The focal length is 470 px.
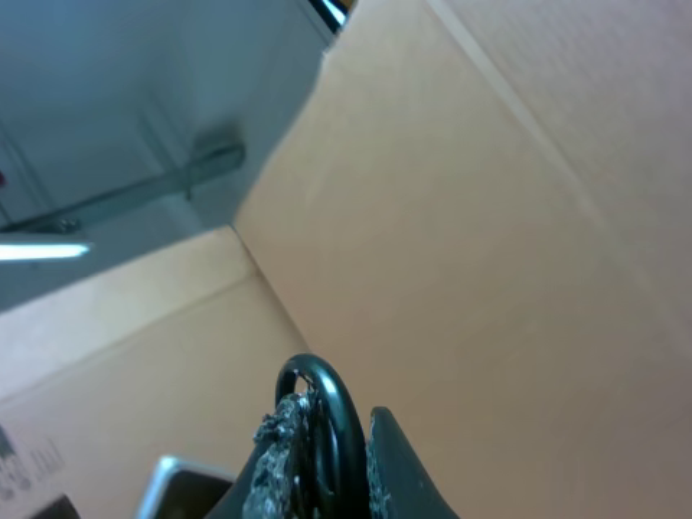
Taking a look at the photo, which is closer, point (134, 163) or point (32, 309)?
point (32, 309)

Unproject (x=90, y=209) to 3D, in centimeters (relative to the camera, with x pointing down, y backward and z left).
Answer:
(-45.4, -425.4, 233.6)

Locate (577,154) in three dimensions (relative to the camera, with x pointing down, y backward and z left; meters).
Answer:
(-0.096, -0.428, -0.213)

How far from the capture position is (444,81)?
49.8 centimetres

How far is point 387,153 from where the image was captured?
2.000 ft

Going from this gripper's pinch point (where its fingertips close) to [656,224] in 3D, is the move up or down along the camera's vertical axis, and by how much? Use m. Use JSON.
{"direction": "up", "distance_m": 0.065}

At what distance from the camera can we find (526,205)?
0.49 meters

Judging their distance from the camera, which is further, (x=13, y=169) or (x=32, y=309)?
(x=13, y=169)

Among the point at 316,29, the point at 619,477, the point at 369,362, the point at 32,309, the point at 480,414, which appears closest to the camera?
the point at 619,477

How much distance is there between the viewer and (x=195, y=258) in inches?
46.82

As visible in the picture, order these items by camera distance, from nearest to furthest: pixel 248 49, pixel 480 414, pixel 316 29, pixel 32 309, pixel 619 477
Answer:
pixel 619 477 → pixel 480 414 → pixel 32 309 → pixel 316 29 → pixel 248 49

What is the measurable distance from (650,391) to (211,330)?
2.893ft

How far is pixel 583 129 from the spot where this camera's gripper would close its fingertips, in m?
0.41

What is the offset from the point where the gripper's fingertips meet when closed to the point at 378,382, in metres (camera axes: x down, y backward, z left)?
(0.190, -0.756, -0.059)

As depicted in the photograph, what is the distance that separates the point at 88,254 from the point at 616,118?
461.9 cm

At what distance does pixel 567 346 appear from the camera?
1.714 ft

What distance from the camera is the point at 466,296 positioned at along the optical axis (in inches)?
23.88

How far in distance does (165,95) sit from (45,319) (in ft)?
9.62

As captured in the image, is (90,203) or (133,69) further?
(90,203)

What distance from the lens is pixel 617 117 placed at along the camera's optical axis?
38.9cm

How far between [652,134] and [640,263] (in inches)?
4.64

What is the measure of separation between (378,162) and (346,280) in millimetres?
242

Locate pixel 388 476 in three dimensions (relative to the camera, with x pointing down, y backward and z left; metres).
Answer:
(0.030, -0.065, -0.006)

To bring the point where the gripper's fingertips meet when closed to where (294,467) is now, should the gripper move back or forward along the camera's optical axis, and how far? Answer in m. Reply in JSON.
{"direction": "back", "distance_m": 0.027}

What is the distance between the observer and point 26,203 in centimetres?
388.1

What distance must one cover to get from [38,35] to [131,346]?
2.65 metres

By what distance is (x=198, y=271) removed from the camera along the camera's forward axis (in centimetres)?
117.0
